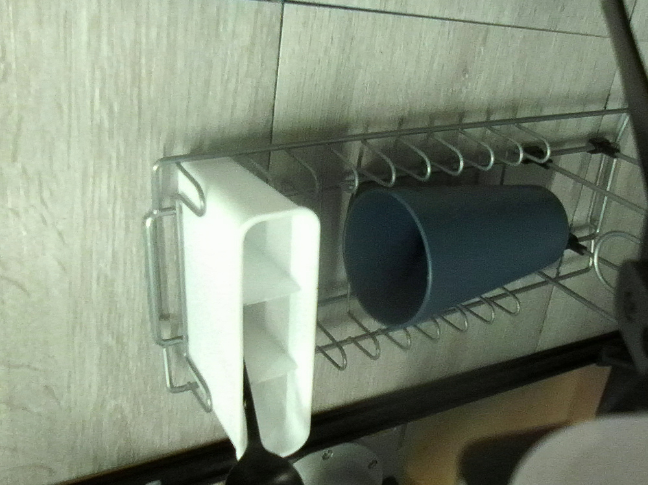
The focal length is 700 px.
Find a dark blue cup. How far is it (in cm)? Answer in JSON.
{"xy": [440, 240], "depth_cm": 42.0}
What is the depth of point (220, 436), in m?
0.51
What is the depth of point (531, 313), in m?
0.66
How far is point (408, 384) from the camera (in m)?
0.60
